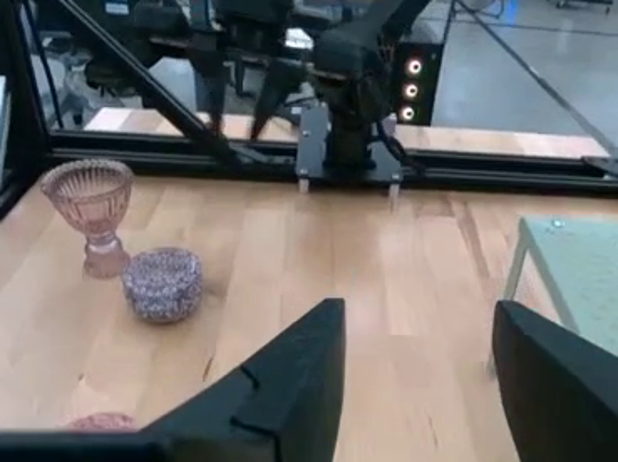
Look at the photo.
What's the along-axis gap between the gripper tips and the mauve patterned holder located at (163, 275)? Use a full sentence. Answer: Depth-wise, along the approach, the mauve patterned holder located at (163, 275) lies in front of the fingers by 11.7 inches.
What's the camera depth reading for the ribbed mauve holder located at (84, 184)? Use a full sentence. Answer: The range from the camera to the ribbed mauve holder located at (84, 184) is 18.2 inches.
Quick one: lateral offset from the jaws to the mauve patterned holder located at (163, 275)? Use a full sentence. Answer: Centering the tool tip on the mauve patterned holder located at (163, 275) calls for a sideways translation of 7.1 inches to the left.
Sideways adjustment for the ribbed mauve holder located at (84, 184)? Use a full sentence. Answer: The lateral shift required before the jaws line up with the ribbed mauve holder located at (84, 184) is 10.2 inches to the left.
